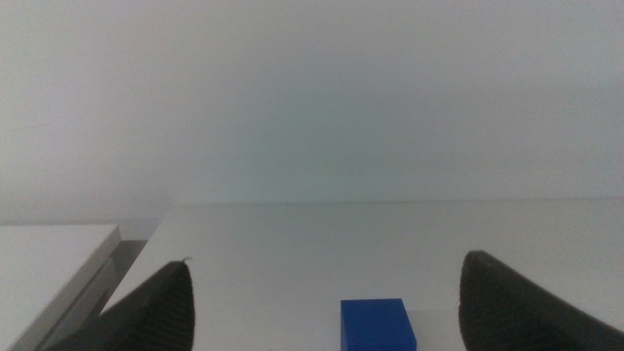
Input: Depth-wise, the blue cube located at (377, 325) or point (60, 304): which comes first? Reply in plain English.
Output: The blue cube located at (377, 325) and point (60, 304) differ in depth, and the closer of them is the blue cube located at (377, 325).
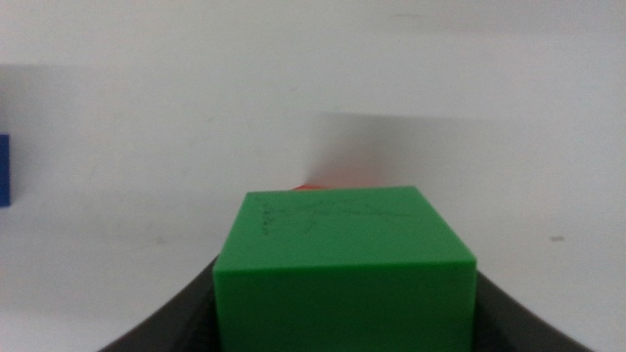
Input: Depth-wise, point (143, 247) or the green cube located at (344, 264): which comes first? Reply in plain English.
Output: Point (143, 247) and the green cube located at (344, 264) differ in depth, and the closer of them is the green cube located at (344, 264).
